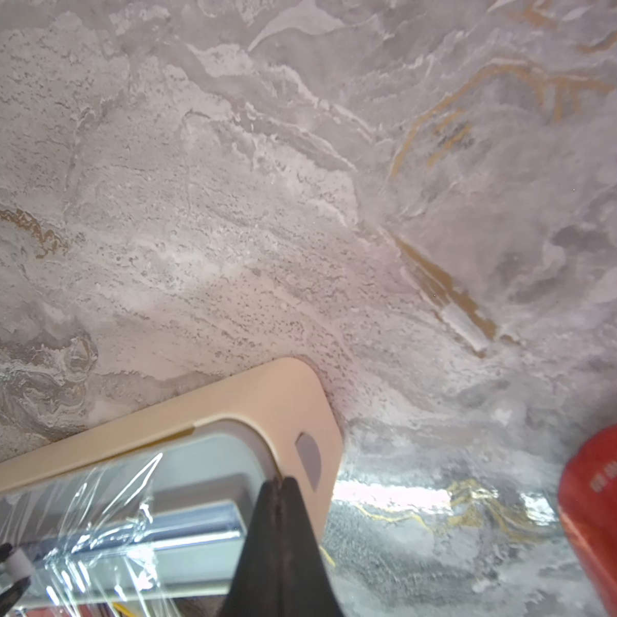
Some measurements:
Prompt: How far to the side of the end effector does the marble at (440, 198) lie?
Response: right: 0.059m

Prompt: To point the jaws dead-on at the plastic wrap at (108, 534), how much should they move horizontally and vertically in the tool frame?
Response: left: 0.057m / down: 0.030m

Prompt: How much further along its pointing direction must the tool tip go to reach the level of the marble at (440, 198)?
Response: 0.067m

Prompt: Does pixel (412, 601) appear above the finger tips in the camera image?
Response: no

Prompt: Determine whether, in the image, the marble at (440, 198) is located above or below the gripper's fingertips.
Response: above

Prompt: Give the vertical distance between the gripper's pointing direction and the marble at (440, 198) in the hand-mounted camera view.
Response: up: 0.063m

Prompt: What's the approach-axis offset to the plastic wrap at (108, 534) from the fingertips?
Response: 0.009m

